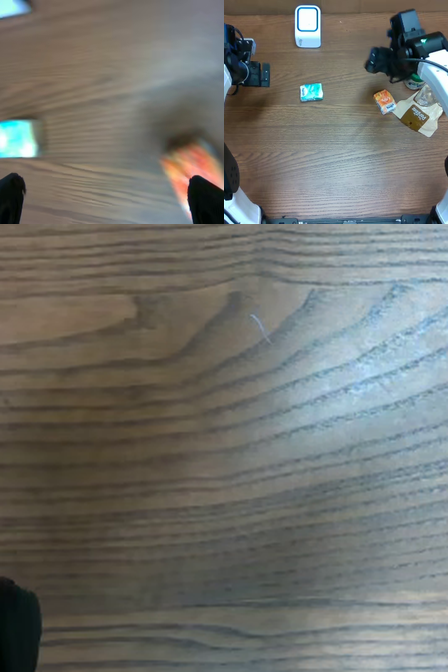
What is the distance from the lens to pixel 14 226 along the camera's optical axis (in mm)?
208

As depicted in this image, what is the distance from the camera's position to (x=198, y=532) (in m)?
0.22

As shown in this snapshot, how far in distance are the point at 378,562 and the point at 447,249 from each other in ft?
0.40

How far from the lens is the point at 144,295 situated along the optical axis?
0.21 m

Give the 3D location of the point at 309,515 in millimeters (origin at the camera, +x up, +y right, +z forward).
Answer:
(-26, 34, 211)

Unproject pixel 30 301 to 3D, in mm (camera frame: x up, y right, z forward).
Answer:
(55, -71, 211)

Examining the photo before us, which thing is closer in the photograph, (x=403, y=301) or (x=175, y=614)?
(x=403, y=301)

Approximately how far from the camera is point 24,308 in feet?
0.69

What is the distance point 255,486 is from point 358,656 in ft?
0.26

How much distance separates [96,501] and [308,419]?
0.286 feet

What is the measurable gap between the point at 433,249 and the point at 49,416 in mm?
158

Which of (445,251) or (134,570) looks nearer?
(445,251)

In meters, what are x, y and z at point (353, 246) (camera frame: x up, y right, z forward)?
(0.075, 0.048, 0.196)

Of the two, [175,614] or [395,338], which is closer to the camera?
[395,338]

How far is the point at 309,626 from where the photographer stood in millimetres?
216

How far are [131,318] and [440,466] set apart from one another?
0.428ft

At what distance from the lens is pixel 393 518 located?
20.8cm

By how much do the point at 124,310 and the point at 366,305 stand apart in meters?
0.09

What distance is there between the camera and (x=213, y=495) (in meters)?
0.21

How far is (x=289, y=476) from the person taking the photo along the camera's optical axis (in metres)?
0.21

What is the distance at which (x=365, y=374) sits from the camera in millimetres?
202
